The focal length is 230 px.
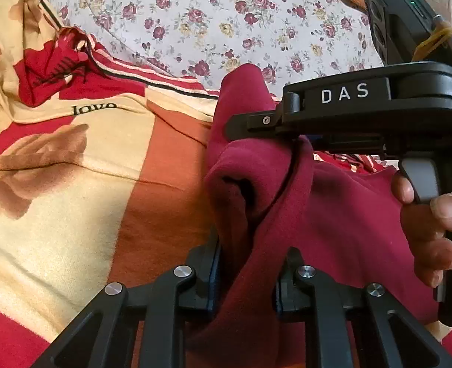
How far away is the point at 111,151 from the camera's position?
0.180 m

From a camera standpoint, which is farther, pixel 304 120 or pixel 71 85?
pixel 71 85

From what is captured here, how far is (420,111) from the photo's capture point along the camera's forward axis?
54 millimetres

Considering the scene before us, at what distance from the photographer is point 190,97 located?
31.5 centimetres

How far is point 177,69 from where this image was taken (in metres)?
0.318

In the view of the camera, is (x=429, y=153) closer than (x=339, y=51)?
Yes

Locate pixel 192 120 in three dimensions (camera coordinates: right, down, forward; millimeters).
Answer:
(-44, -81, 286)

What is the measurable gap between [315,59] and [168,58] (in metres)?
0.263

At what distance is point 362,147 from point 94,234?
177mm

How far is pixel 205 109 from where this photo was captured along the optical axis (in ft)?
1.047

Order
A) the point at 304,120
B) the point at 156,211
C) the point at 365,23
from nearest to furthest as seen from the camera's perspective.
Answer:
the point at 304,120 → the point at 156,211 → the point at 365,23

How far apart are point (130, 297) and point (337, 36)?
0.497 m

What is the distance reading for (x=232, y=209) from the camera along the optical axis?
9.6cm

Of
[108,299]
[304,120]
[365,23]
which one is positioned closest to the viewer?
[108,299]

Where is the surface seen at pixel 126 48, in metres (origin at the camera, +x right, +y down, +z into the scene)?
(-0.160, -0.204, 0.286)

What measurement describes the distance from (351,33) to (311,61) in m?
0.129

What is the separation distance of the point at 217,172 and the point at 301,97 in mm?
47

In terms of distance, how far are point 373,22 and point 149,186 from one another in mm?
202

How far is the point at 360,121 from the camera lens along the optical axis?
7.2 cm

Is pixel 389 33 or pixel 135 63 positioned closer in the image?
pixel 389 33

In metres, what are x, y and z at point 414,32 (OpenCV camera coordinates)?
(0.086, -0.069, 0.060)

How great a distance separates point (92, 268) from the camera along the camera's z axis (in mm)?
112

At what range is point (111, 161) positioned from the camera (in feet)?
0.568
